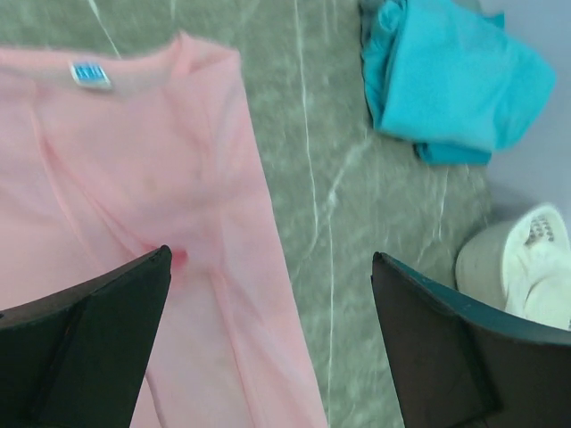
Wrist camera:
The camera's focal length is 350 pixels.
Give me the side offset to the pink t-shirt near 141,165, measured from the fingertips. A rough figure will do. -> Estimate: 119 mm left.
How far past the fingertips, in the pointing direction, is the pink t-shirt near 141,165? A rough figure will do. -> It's 141 mm.
